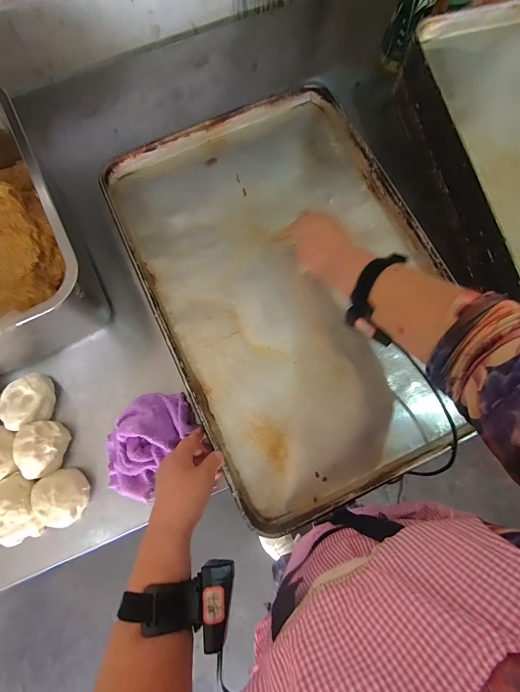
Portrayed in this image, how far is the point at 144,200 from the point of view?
0.549 metres

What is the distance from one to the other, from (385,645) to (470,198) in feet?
1.708

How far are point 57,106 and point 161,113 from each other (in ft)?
0.666

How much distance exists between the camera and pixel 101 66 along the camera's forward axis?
67.7cm

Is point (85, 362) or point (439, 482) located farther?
point (439, 482)

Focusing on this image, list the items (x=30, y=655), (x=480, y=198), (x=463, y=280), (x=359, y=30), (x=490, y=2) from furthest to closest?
(x=30, y=655), (x=359, y=30), (x=490, y=2), (x=463, y=280), (x=480, y=198)

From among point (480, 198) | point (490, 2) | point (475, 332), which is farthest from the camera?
point (490, 2)

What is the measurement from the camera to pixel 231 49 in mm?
654

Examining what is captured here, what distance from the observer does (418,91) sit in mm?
532

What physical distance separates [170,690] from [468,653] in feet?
0.825

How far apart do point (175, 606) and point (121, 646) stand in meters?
0.050

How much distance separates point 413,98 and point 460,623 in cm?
67.3

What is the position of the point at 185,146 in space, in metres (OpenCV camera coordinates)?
(-0.121, -0.325, 0.560)

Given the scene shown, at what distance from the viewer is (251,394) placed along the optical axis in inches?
19.01

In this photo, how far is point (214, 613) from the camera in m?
0.312

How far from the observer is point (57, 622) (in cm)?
113.0

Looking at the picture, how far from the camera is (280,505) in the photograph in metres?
0.441

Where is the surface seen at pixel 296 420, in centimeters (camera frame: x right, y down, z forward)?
(5.1, 10.5, 47.4)

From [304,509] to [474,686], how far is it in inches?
11.35

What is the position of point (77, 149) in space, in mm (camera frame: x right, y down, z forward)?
(-327, -354, 619)

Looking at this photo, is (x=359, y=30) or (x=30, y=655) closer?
(x=359, y=30)

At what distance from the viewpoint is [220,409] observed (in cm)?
47.3

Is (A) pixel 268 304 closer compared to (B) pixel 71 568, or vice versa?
(A) pixel 268 304
